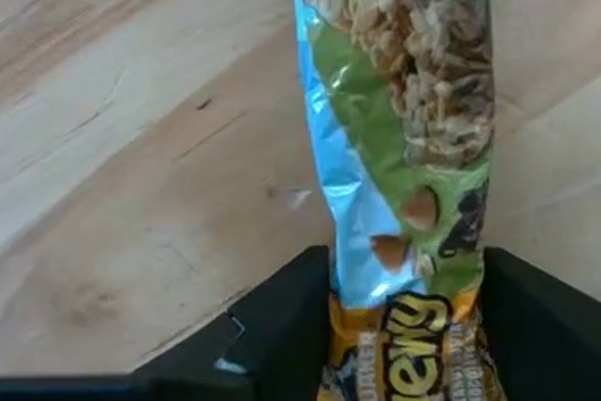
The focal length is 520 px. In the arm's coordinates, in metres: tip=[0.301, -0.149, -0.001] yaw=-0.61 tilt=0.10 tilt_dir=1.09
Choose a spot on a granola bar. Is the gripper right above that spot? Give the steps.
Granola bar: at (395, 95)
Spot straight below the gripper: (407, 268)
Gap right in the image ≈ -0.003 m
Gap up in the image ≈ 0.038 m
Image right, in the arm's axes = (cos(yaw), sin(yaw)) = (cos(-0.61), sin(-0.61)) = (0.820, -0.573)
Image up, in the arm's axes = (-sin(yaw), cos(yaw)) = (0.573, 0.820)
Move = gap right × image right + gap up × image up = -0.003 × (0.820, -0.573) + 0.038 × (0.573, 0.820) = (0.019, 0.033) m
Goal = tip + move = (0.301, -0.149) + (0.019, 0.033) = (0.320, -0.116) m
Length of the move = √(0.019² + 0.033²) = 0.038 m
Lined up (within 0.02 m)? 0.038 ≥ 0.02, so no
